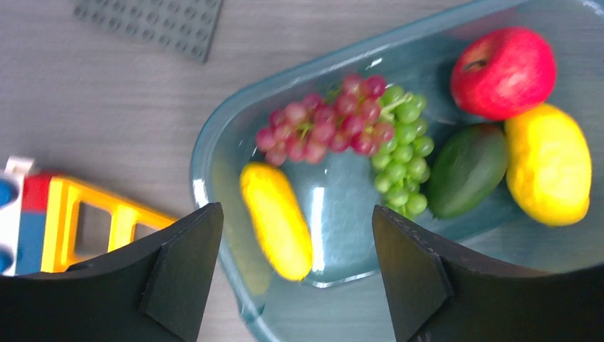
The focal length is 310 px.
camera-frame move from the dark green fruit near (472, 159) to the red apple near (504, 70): 1.2 cm to the right, 7.0 cm up and 2.6 cm back
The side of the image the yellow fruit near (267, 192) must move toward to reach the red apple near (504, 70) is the right.
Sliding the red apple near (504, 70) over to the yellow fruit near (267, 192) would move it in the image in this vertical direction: down.
